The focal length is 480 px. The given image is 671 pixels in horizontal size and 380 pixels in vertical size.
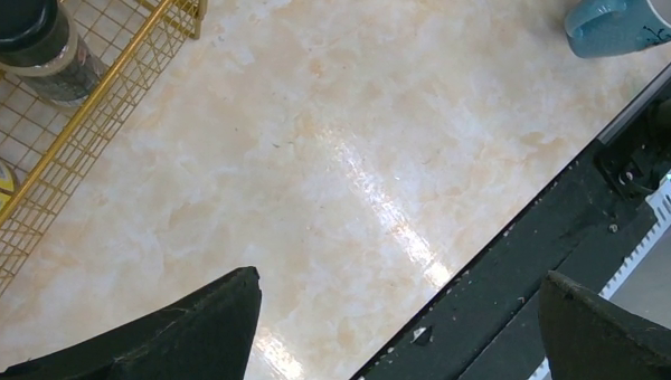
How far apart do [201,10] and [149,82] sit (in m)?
0.071

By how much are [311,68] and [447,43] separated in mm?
130

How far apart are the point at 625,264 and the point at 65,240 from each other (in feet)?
1.600

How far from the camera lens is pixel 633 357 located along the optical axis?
0.080 metres

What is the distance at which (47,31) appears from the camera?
0.219 meters

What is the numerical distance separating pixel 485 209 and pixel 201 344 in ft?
1.166

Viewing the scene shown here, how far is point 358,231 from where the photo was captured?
1.282 ft

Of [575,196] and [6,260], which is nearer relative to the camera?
[6,260]

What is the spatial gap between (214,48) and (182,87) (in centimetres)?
3.8

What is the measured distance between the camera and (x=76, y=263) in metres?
0.338

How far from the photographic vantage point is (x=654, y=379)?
2.87 inches

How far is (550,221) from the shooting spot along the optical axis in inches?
17.31

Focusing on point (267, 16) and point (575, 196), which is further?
point (575, 196)

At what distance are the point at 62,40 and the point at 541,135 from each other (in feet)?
1.266

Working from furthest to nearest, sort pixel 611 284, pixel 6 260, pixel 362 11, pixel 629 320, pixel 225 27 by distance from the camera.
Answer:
pixel 611 284 > pixel 362 11 > pixel 225 27 > pixel 6 260 > pixel 629 320

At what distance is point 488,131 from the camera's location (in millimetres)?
434

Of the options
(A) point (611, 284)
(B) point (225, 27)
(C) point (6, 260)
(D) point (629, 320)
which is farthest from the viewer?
(A) point (611, 284)

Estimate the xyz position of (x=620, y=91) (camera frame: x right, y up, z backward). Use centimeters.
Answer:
(30.0, 10.5, -48.3)

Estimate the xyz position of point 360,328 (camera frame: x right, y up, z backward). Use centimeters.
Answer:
(2.1, -11.1, -38.2)

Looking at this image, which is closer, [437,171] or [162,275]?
[162,275]

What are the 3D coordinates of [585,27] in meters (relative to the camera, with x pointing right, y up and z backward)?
(0.231, 0.151, -0.430)

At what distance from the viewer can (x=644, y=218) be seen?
0.469 meters

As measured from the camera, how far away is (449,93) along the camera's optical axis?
1.401 ft
